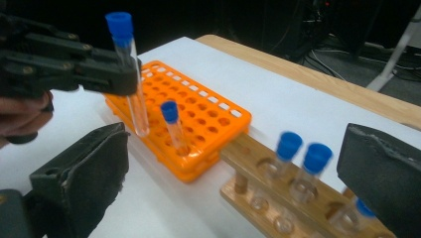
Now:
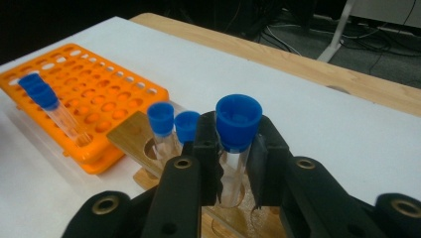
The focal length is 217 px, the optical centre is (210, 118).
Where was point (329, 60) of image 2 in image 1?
[379, 90]
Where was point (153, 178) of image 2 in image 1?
[239, 192]
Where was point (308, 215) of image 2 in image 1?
on the gripper
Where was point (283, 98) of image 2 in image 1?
hidden
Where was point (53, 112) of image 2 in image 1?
[171, 125]
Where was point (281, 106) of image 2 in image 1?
hidden
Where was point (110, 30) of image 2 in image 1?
[181, 49]
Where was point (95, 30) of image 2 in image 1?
[168, 48]
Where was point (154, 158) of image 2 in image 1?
[267, 177]
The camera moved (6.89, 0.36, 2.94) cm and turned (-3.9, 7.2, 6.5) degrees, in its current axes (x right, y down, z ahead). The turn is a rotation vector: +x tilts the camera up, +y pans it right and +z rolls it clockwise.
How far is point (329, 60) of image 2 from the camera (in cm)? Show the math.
In image 1: (379, 90)
Lens distortion: small
Corrected for the turn = (379, 90) rotated by (3.9, -7.2, -6.5) degrees = (336, 62)
Parallax in x = 336 - 329 = 7 px, too small to triangulate
Depth by eye ≈ 143.3 cm
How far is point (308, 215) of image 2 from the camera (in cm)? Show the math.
In image 1: it moves with the camera, so can't triangulate
Depth by eye ≈ 5.2 cm
